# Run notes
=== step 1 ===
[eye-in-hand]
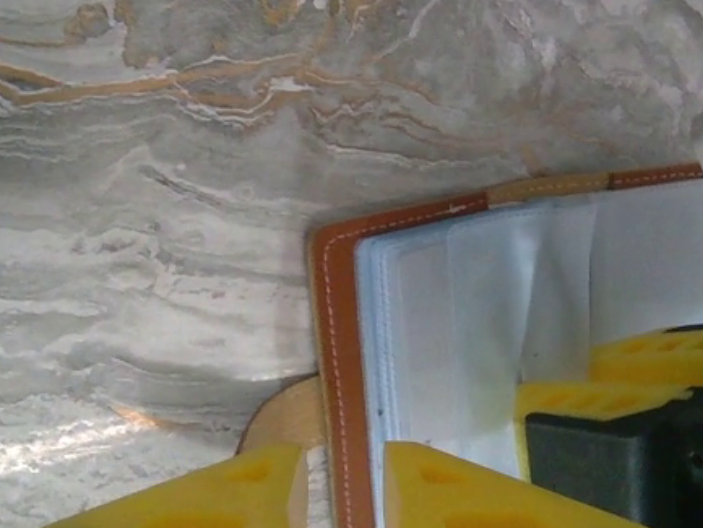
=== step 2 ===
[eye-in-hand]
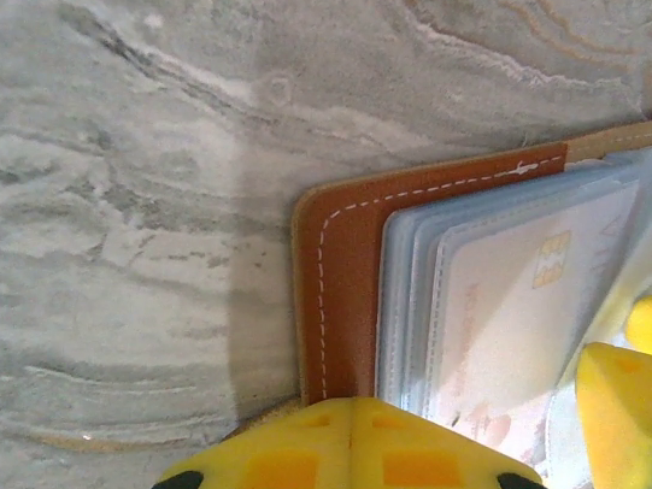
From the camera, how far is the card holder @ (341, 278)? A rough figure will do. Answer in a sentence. The camera is 8 cm from the card holder @ (341, 278).
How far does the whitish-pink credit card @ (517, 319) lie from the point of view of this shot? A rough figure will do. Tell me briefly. Around 10 cm.
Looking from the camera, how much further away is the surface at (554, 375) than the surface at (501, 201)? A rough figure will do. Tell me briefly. by 3 cm
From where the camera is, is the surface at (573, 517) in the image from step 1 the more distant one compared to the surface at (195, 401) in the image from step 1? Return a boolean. False
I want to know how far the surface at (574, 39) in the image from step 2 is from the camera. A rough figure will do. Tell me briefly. Maybe 9 cm.
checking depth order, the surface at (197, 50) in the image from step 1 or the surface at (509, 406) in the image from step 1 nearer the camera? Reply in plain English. The surface at (197, 50) in the image from step 1, I think.
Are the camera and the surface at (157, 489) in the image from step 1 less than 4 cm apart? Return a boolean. False
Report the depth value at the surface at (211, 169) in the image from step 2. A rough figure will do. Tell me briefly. About 6 cm.
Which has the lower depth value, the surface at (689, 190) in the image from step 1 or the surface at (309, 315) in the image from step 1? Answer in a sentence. The closer one is the surface at (309, 315) in the image from step 1.
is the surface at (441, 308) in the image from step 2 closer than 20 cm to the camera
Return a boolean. True
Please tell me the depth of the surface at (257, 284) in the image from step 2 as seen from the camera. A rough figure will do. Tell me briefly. Maybe 8 cm.
